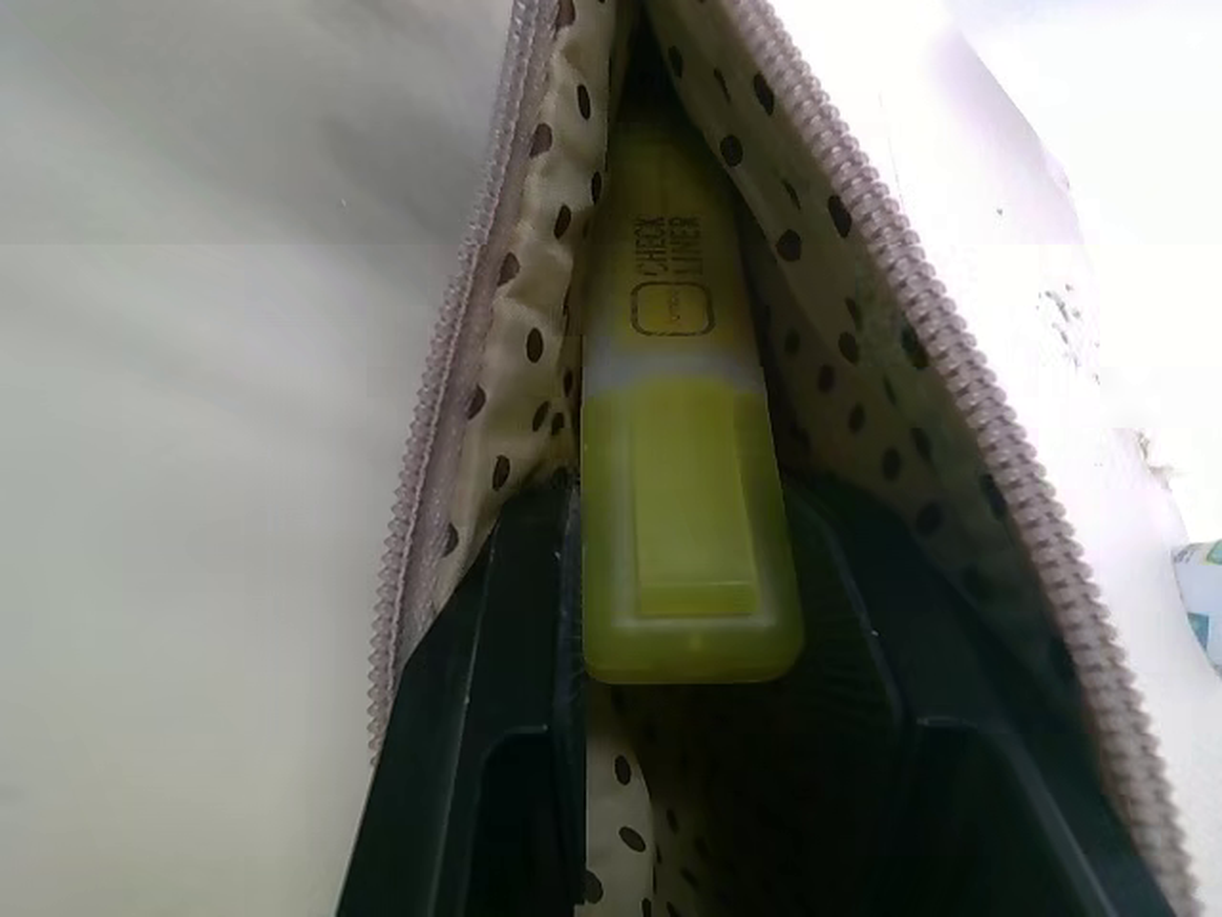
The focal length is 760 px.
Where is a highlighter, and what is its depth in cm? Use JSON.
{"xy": [690, 587], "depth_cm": 8.2}
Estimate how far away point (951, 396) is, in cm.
7.0
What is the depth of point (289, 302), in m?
0.128
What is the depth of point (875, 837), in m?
0.065
